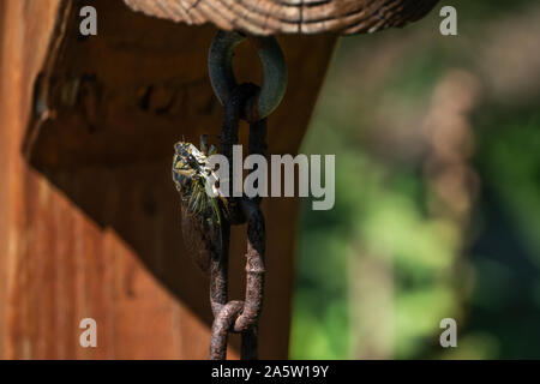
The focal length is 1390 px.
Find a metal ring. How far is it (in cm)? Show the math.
Location: (269, 70)
Edge pixels: (210, 48), (285, 91)
Apparent size = √((285 − 210)² + (91 − 48)²) = 86 px
Actual size ≈ 3.0 cm
Depth = focal length × actual size / apparent size = 1390 × 3.0 / 86 = 48.5 cm
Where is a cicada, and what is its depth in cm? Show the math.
Location: (198, 202)
Edge pixels: (190, 143), (208, 269)
Apparent size = √((208 − 190)² + (269 − 143)²) = 127 px
Actual size ≈ 4.6 cm
Depth = focal length × actual size / apparent size = 1390 × 4.6 / 127 = 50.3 cm
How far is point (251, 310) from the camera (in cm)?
48.9
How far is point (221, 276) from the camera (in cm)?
49.7
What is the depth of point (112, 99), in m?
0.64
